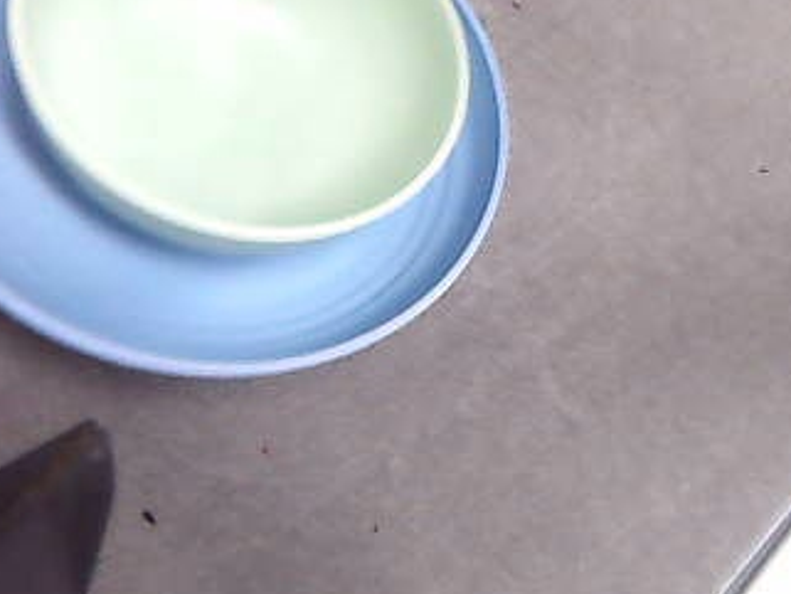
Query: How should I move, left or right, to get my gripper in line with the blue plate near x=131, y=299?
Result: left
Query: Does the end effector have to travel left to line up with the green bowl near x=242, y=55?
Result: yes
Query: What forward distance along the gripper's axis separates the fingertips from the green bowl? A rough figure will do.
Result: 323 mm
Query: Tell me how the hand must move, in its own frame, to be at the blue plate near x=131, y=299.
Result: left 139 mm, down 104 mm, forward 244 mm
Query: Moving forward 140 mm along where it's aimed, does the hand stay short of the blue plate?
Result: yes
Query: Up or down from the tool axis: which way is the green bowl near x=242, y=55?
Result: down
